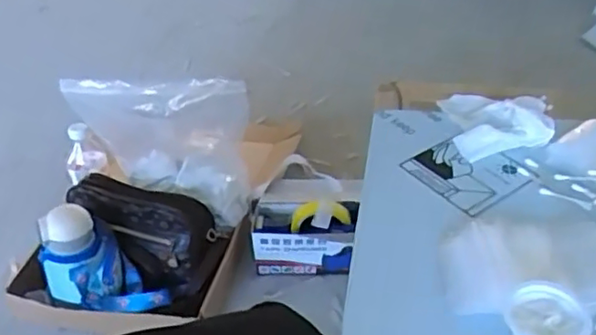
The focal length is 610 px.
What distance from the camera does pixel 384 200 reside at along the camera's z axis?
524 mm

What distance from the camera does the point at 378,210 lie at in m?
0.510

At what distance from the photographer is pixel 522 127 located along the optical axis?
55.8 centimetres

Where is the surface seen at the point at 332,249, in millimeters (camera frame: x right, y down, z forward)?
(59, 138, 1026)

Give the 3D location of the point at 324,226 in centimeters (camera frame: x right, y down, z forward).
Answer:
(4.3, 9.6, 98.8)

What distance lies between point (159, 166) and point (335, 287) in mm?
379

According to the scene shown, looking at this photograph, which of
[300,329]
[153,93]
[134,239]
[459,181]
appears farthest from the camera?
[134,239]

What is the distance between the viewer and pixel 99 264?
952mm

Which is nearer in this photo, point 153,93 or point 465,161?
point 465,161

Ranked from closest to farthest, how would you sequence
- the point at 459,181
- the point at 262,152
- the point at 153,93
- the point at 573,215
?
the point at 573,215 → the point at 459,181 → the point at 153,93 → the point at 262,152

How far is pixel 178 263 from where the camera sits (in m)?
0.993

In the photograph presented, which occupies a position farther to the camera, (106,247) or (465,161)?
(106,247)

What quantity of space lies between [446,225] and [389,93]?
0.741 ft

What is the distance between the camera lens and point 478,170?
21.69 inches

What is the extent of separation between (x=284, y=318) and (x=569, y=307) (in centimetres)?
19.4

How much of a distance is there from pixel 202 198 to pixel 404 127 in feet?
1.708

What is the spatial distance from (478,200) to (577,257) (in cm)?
9.7

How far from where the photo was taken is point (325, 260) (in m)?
1.037

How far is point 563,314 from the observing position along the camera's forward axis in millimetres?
393

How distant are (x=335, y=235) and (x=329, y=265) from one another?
0.220 ft

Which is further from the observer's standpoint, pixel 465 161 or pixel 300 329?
pixel 465 161

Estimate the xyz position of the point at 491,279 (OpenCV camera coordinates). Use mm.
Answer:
(141, 82, 436)

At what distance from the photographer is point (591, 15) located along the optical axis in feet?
5.399
